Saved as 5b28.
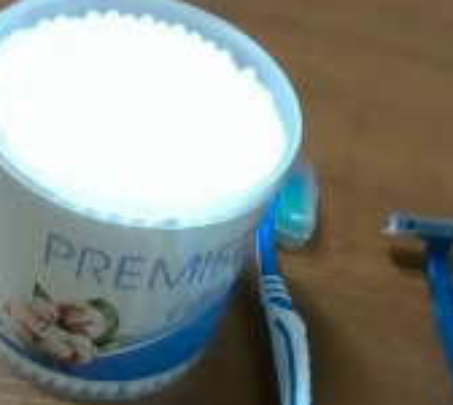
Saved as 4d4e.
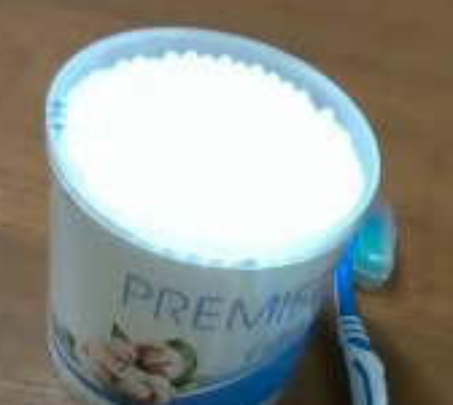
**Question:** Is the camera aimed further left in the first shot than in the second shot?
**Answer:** no

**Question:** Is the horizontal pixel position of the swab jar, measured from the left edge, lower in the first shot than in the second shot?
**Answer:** yes

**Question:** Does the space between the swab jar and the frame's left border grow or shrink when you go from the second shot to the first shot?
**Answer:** shrink

